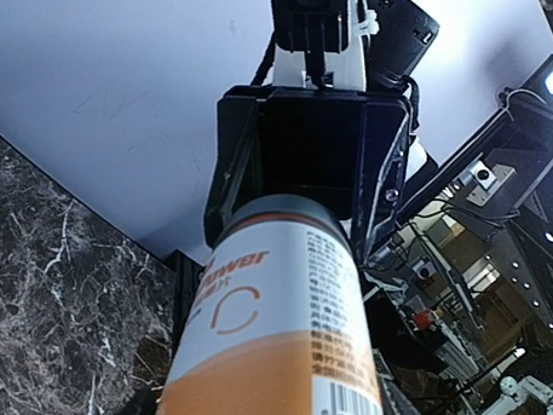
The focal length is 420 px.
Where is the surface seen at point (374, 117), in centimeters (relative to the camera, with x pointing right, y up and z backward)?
(4.5, 4.1, -18.5)

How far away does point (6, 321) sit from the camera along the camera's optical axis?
383 millimetres

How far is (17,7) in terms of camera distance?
549mm

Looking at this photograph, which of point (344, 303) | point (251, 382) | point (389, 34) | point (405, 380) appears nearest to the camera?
point (251, 382)

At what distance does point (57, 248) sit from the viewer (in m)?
0.54

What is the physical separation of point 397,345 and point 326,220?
142.90 inches

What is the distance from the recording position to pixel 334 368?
0.08 meters

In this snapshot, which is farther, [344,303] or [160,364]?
[160,364]

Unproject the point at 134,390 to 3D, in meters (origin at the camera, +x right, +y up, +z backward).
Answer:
(-0.177, -0.234, -0.474)

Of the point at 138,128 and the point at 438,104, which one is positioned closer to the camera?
the point at 138,128

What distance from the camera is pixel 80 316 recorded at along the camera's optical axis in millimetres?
487

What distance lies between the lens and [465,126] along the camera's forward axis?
804mm

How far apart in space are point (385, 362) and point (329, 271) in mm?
3638

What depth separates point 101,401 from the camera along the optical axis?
1.365 ft

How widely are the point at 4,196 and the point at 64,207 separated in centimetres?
11.9

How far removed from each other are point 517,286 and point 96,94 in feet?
19.40

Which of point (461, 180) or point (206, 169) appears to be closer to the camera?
point (206, 169)

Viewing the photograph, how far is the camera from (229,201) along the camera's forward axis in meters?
0.16

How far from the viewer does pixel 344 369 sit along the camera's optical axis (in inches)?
3.05

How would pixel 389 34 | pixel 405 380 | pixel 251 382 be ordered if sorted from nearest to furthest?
1. pixel 251 382
2. pixel 389 34
3. pixel 405 380

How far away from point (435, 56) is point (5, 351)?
81.9 centimetres

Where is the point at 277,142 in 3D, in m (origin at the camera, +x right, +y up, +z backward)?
(0.001, 0.034, -0.212)

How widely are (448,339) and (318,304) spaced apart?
13.635 feet
